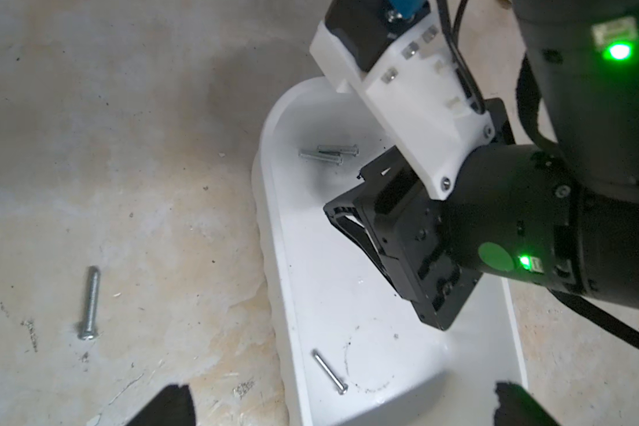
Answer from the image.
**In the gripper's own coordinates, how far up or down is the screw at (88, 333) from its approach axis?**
down 7.2 cm

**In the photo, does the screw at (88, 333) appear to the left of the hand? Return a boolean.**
true

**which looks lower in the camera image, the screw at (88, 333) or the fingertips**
the fingertips

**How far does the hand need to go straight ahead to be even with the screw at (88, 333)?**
about 8.7 cm

